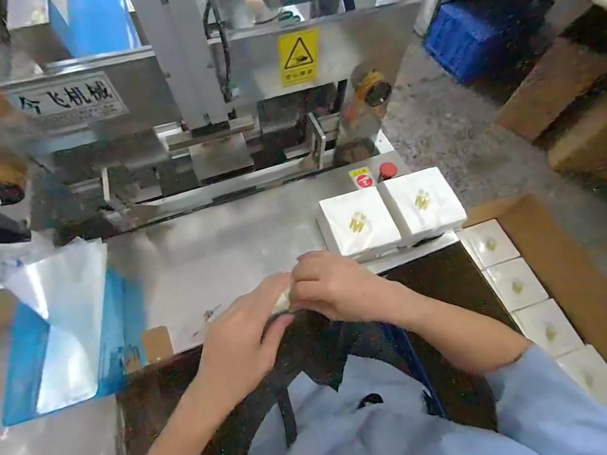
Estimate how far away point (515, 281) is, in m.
0.715
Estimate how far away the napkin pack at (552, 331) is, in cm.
69.4
